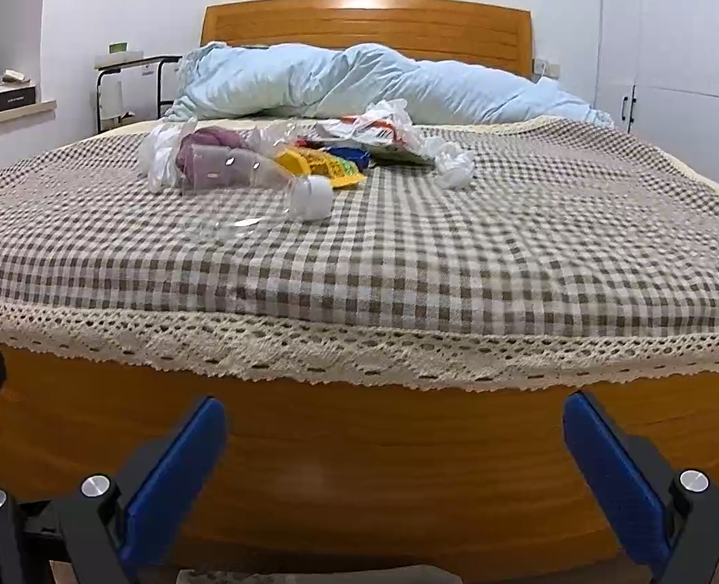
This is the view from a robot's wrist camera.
(1) In the actual world, the spot at pixel (600, 33) is how far from the spot at pixel (277, 537) (cm)? Leave out the unit.
Solution: 264.3
(2) The spot at pixel (277, 537) is how far from the camera (cm)? Leave out the unit.
Solution: 33.4
(3) checking depth order, the spot at pixel (585, 110) or the spot at pixel (600, 33) nearer the camera?
Solution: spot at pixel (585, 110)
(4) Which one is closer up, the spot at pixel (175, 9) or the spot at pixel (418, 570)?
Solution: spot at pixel (418, 570)
(5) Please tell me the depth of the spot at pixel (522, 358) as seen from the camera. Give it in cm. Leave out the unit.
Solution: 22.7
(6) Guess how far the spot at pixel (681, 152) is from the lens. Give it in cm. Leave out the unit.
Solution: 125.2
(7) Length of the straight line joining the spot at pixel (681, 152) and the spot at pixel (585, 110) (cm)? Leave out the unit.
Solution: 75.1
(8) How distant is the spot at pixel (418, 570) from the spot at pixel (175, 9) (cm)? Leave out the unit.
Solution: 267.6
